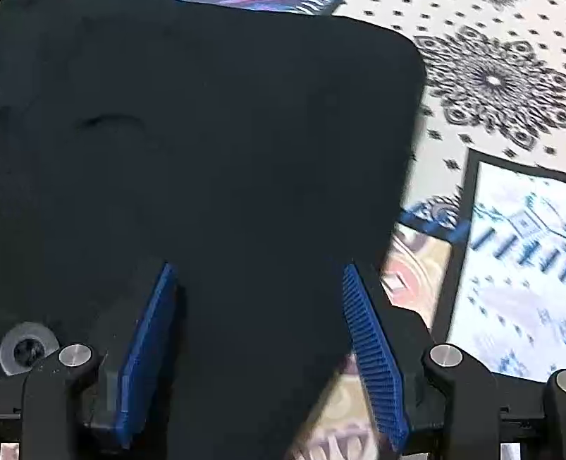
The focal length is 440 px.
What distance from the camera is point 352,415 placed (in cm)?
11.6

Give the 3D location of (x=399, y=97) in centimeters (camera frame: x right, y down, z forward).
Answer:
(4.8, -5.3, 16.7)

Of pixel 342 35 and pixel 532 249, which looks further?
pixel 342 35

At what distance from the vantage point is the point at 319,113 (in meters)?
0.161

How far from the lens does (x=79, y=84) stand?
0.174m

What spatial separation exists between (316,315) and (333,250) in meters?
0.022

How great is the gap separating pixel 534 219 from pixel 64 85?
0.708 feet

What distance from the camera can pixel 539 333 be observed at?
0.441ft

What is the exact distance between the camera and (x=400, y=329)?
0.090 meters

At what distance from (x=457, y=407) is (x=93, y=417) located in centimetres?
6.3

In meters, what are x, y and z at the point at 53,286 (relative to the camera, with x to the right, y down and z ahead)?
(-0.075, 0.021, 0.129)

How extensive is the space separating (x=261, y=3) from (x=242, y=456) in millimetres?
258

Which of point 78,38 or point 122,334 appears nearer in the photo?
point 122,334

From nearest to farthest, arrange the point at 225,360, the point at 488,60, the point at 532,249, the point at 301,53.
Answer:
1. the point at 225,360
2. the point at 532,249
3. the point at 301,53
4. the point at 488,60

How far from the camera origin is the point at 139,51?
179mm

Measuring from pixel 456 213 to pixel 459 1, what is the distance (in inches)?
7.34

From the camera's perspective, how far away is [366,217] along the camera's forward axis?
0.474ft

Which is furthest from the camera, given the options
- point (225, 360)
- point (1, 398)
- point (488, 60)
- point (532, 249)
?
point (488, 60)

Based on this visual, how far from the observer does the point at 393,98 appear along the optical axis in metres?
0.166

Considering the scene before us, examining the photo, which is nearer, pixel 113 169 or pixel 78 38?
pixel 113 169

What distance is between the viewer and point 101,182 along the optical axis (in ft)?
0.490

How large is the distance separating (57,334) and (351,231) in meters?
0.100

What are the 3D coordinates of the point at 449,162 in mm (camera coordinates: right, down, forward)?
(73, -27, 177)
